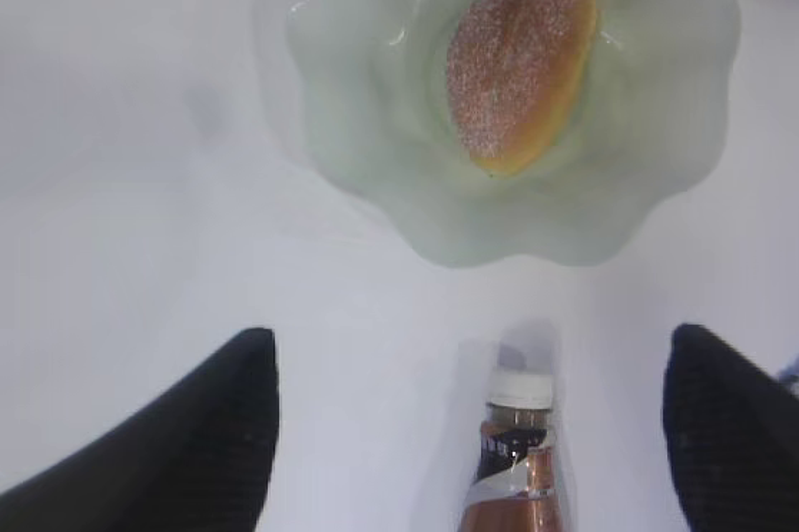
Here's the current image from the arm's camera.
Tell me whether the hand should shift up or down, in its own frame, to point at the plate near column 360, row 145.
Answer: Down.
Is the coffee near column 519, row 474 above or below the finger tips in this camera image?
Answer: Below.
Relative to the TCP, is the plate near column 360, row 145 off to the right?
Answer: No.
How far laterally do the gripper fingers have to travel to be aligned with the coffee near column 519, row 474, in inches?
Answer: Right 1.0 in.
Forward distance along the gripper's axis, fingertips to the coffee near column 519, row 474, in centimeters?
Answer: 16.1 cm.
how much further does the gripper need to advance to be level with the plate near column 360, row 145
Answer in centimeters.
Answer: 24.0 cm.
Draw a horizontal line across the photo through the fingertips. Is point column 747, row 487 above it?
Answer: No.
